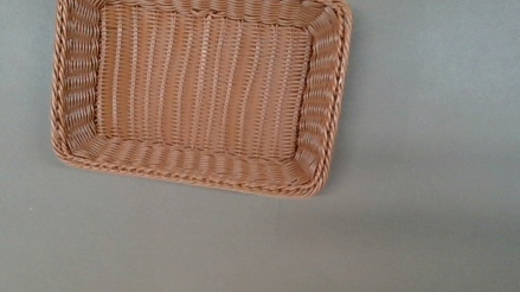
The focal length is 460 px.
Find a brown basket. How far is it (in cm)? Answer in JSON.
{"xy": [198, 78], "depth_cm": 60.2}
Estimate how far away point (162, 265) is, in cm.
66.0
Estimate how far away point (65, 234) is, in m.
0.66
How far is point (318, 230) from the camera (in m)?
0.64
